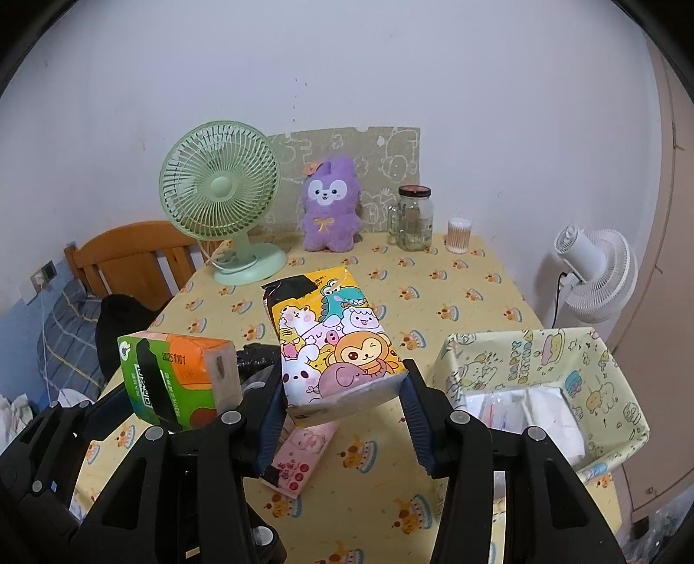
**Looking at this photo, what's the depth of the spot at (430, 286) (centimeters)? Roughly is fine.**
46 cm

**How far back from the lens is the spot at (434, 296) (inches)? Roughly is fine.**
17 in

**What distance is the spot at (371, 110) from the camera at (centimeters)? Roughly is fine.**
51 cm

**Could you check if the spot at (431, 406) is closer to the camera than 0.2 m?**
yes

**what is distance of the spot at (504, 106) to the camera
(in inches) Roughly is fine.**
18 in

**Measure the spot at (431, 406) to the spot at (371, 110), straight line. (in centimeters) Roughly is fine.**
64 cm

